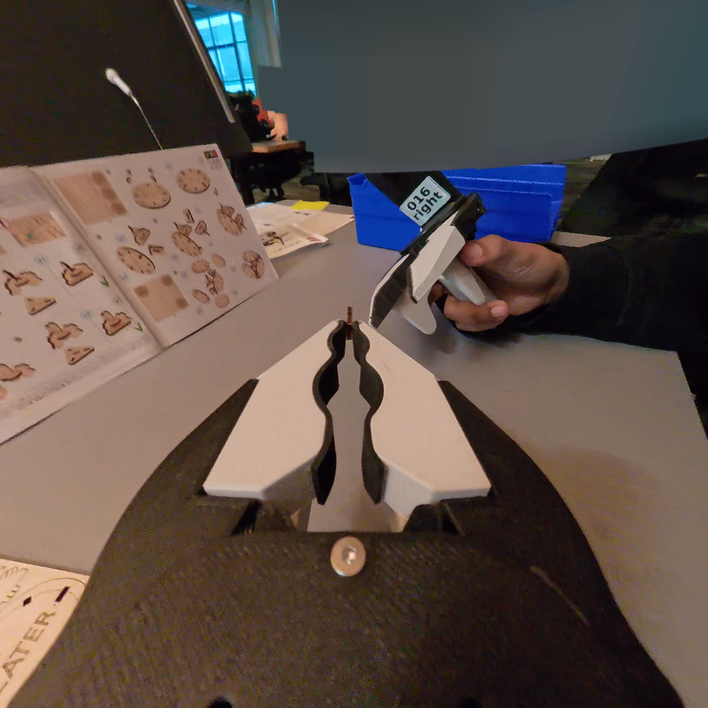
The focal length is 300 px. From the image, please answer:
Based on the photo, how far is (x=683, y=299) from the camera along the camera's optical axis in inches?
10.37

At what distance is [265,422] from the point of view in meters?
0.080

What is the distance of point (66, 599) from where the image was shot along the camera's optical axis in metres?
0.149

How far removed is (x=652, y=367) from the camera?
26.5 cm

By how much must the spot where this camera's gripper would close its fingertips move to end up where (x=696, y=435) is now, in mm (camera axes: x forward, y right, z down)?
(58, 243, 72)

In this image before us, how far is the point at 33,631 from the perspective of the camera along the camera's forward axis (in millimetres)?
140

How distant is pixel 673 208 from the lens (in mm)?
1595

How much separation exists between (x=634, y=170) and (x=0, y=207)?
8.046 feet

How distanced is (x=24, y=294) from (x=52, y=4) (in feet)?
0.842

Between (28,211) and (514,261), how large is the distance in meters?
0.386

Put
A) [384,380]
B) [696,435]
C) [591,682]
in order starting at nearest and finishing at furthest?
1. [591,682]
2. [384,380]
3. [696,435]

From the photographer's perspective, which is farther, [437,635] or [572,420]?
[572,420]

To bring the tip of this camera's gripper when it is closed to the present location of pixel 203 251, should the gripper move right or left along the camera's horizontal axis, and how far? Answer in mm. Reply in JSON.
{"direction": "left", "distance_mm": 172}

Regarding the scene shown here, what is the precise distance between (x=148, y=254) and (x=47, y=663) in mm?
331

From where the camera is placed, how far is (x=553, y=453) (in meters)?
0.204

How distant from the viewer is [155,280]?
0.984 ft

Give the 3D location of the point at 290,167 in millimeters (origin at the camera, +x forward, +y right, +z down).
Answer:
(2568, -547, -1615)

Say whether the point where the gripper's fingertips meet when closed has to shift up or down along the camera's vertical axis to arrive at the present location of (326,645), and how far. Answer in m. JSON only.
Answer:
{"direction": "down", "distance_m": 0.055}

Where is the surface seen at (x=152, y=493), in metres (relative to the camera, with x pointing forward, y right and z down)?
(0.063, -0.043, 0.030)

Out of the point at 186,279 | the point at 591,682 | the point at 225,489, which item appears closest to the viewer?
the point at 591,682

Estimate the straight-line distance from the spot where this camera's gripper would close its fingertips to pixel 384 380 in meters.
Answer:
0.061

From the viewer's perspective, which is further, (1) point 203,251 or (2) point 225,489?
(1) point 203,251

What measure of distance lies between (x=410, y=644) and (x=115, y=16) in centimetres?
50.8

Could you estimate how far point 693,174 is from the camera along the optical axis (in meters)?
1.630

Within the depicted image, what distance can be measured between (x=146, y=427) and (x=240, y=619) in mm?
239

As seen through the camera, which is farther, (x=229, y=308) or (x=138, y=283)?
(x=229, y=308)

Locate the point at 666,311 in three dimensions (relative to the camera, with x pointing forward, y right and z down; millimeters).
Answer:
(269, 283, -38)
